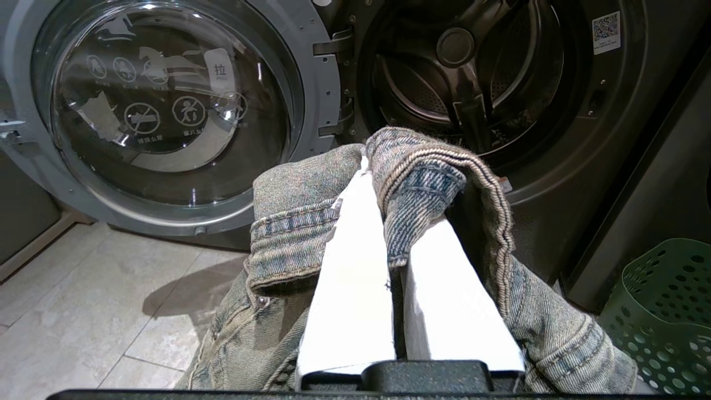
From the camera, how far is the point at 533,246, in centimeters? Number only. 89.5
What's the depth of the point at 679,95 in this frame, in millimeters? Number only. 642
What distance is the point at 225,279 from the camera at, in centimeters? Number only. 106.9
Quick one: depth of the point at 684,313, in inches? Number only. 32.1
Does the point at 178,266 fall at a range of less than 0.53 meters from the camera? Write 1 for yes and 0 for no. 0
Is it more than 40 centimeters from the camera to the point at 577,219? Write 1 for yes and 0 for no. 1
